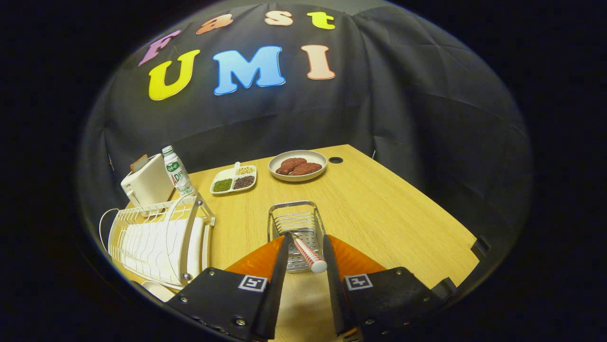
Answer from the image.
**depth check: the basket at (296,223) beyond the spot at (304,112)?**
No

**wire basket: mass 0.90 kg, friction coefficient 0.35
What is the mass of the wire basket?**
0.90 kg

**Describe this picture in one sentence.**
A two-fingered gripper reaches over a wooden table holding food dishes, a wire basket, a rack and a toaster-like appliance, with colourful letters on a dark curtain behind.

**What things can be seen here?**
Table, gripper, wire basket, white rack, bottle, divided dish, bowl of brown food, white appliance, colourful letters, dark curtain.

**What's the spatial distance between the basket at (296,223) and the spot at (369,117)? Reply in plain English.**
The segment joining the basket at (296,223) and the spot at (369,117) has a length of 34 inches.

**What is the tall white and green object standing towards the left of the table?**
It is a bottle.

